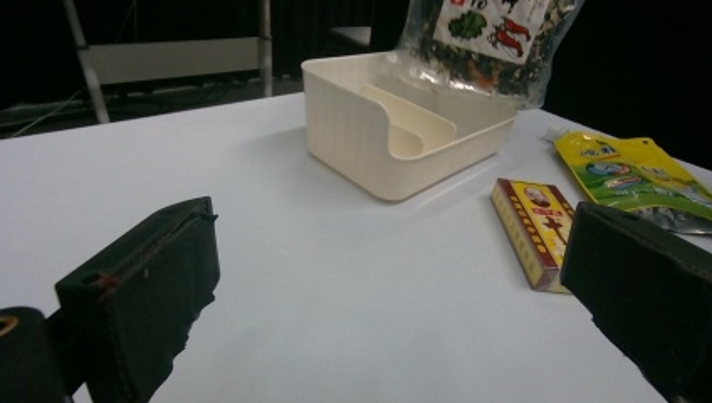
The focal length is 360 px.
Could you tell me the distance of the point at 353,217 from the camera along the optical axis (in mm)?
307

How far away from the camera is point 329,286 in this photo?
24.2cm

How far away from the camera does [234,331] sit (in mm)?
205

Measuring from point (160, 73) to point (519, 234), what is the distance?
1.701 meters

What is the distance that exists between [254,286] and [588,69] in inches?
32.89

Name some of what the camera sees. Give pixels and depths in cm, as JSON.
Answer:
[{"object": "pouch", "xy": [630, 172], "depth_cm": 38.2}, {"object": "box", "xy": [534, 232], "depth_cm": 28.0}, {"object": "tray", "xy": [353, 133], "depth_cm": 31.3}, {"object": "bag", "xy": [486, 42], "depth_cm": 37.6}]

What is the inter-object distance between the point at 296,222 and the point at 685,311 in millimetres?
253

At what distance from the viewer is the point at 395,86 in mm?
443

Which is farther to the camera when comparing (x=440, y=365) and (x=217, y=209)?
(x=217, y=209)

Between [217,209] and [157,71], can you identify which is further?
[157,71]

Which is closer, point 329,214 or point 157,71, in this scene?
point 329,214

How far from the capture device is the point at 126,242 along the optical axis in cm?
6.8

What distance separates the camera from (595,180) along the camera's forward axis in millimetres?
383

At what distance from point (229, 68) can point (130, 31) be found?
422mm

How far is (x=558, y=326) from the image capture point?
239 millimetres

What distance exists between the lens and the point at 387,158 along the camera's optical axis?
0.297 metres

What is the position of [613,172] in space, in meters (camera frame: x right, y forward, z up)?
(0.278, 0.387, 0.031)

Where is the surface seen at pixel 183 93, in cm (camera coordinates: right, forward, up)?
(-96.7, 205.2, 61.2)
